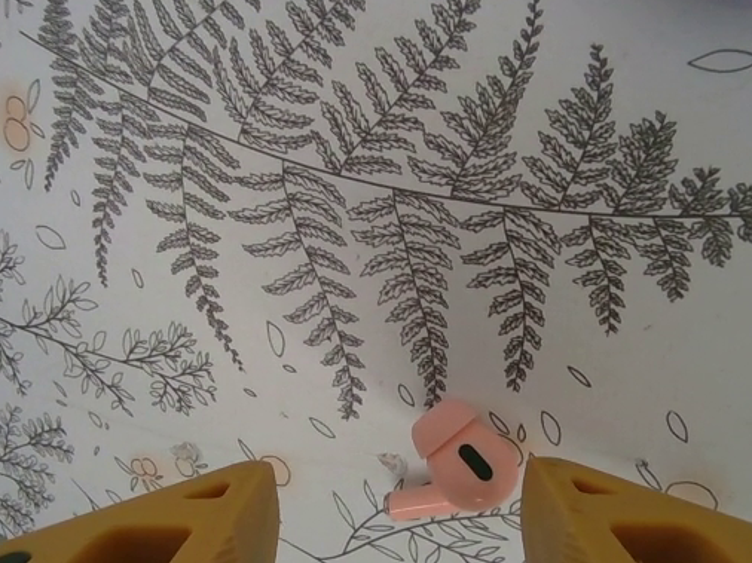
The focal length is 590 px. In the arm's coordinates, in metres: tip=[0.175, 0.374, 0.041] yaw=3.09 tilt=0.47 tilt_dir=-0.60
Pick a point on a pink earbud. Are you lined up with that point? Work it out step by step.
Pink earbud: at (473, 464)
Going straight down, the gripper lands at: (442, 434)
Offset right in the image ~ 0.006 m
Offset up in the image ~ -0.004 m
Image right, in the arm's axes = (cos(yaw), sin(yaw)) = (cos(3.09), sin(3.09)) = (-0.999, 0.052)
Image up, in the arm's axes = (-sin(yaw), cos(yaw)) = (-0.052, -0.999)
Move = offset right * image right + offset up * image up = 0.006 * (-0.999, 0.052) + (-0.004) * (-0.052, -0.999) = (-0.006, 0.004) m
Target = tip + move = (0.175, 0.374) + (-0.006, 0.004) = (0.169, 0.378) m
Distance to move = sqrt((-0.006)**2 + 0.004**2) = 0.007 m
Lined up (within 0.02 m)? 0.007 < 0.02, so yes
